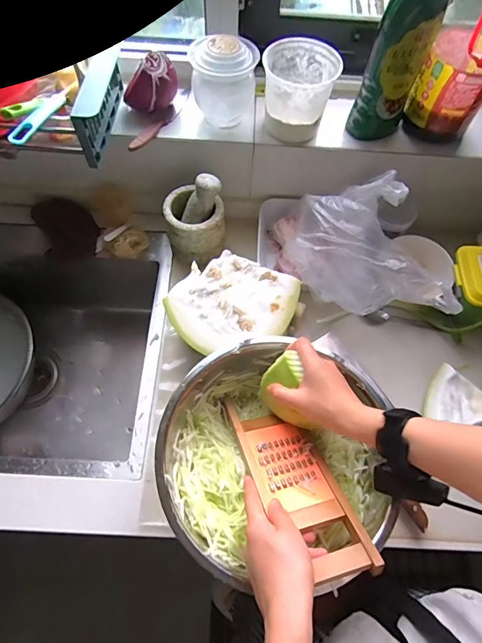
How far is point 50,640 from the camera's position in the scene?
3.690 feet

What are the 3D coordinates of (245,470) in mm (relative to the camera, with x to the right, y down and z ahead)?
(5, 189, 497)

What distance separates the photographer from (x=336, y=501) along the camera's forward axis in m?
0.445

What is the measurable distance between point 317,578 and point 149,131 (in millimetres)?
651

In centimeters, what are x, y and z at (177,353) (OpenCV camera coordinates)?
(-10.6, 5.4, 65.1)

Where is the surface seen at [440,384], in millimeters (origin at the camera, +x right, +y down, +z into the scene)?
(315, 99, 616)

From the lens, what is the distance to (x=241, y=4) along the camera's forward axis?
606mm

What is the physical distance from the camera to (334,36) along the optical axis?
698mm

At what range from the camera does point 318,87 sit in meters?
0.564

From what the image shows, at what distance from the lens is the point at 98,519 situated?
1.749ft

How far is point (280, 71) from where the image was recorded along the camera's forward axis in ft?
2.062

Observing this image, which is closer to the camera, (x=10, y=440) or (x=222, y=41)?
(x=222, y=41)

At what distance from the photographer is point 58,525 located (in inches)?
20.93

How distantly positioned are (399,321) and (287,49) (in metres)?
0.485

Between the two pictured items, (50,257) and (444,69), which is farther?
(50,257)

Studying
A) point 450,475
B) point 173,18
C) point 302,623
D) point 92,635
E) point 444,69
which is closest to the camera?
point 302,623

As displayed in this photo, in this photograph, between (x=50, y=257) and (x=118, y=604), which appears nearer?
(x=50, y=257)

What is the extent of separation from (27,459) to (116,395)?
10.03 inches

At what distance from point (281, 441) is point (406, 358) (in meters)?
0.287

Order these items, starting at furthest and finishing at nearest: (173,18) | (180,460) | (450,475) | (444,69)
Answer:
(173,18), (444,69), (180,460), (450,475)

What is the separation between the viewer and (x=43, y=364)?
83.8 centimetres

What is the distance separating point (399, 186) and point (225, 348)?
351mm

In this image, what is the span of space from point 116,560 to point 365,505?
1.085m
